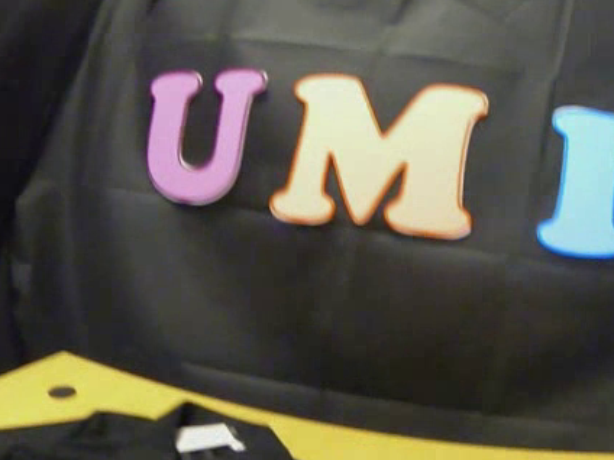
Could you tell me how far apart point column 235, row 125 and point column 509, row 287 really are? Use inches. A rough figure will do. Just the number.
26
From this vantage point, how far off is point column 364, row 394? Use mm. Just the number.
915
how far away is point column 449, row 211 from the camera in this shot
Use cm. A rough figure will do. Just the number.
86
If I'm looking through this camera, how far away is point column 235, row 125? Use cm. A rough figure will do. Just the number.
98
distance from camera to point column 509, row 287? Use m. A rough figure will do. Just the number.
0.82
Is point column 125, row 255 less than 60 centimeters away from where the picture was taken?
No
